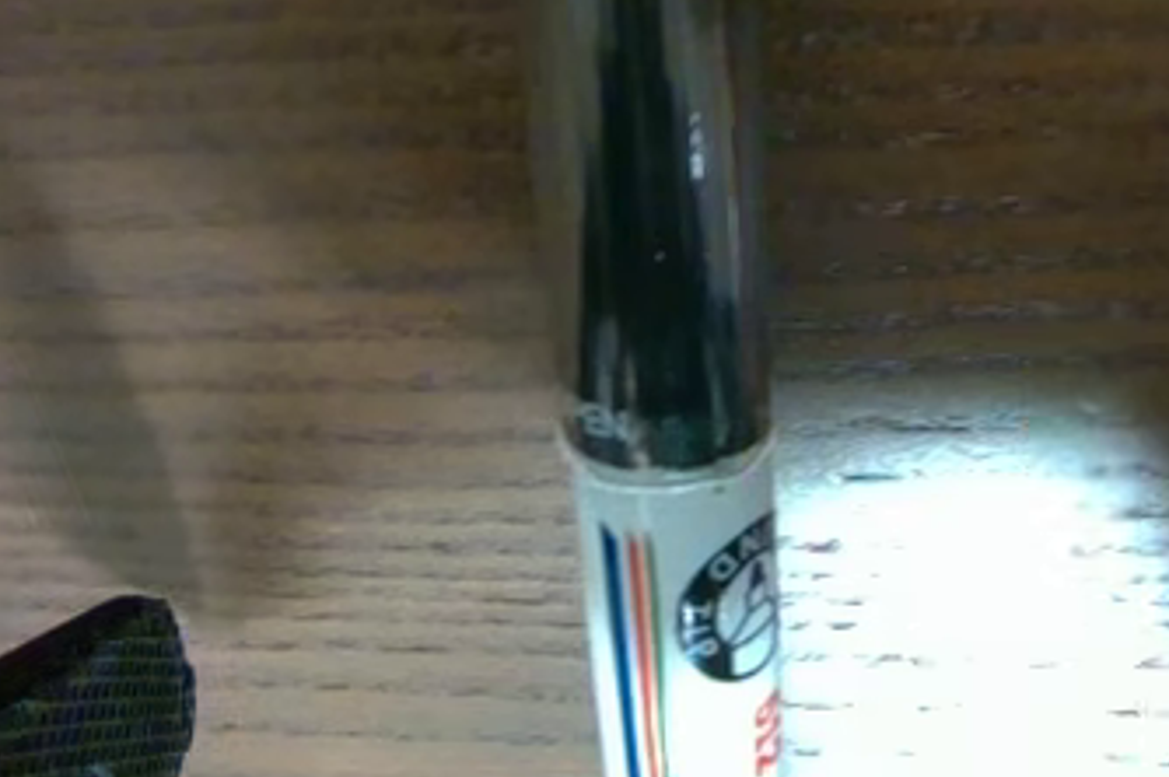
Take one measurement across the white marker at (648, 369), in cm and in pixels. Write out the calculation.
Real span ≈ 1.4 cm
Endpoints: (561, 373), (767, 364)
Apparent span = √((767 - 561)² + (373 - 364)²) = 206 px
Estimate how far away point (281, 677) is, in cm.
10.4
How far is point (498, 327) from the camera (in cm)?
8.7
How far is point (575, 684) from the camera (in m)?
0.101
